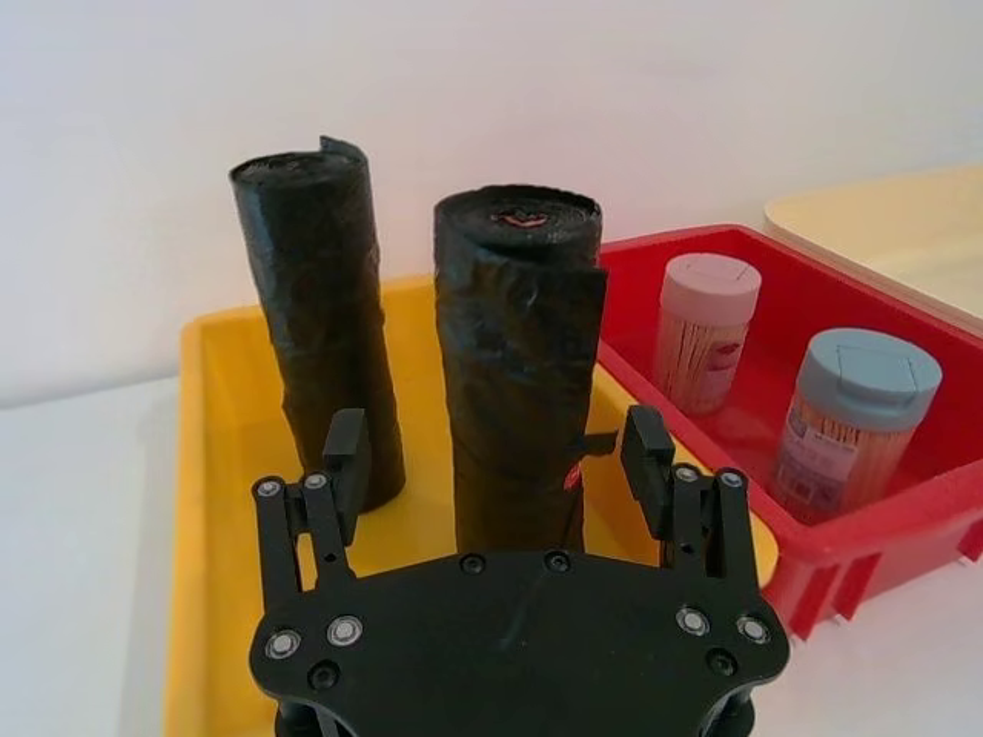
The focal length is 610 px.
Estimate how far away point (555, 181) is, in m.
0.423
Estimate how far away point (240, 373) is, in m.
0.329
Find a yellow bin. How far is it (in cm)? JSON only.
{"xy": [237, 441], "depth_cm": 33.1}
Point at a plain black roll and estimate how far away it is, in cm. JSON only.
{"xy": [304, 203], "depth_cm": 20.1}
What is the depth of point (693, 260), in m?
0.334
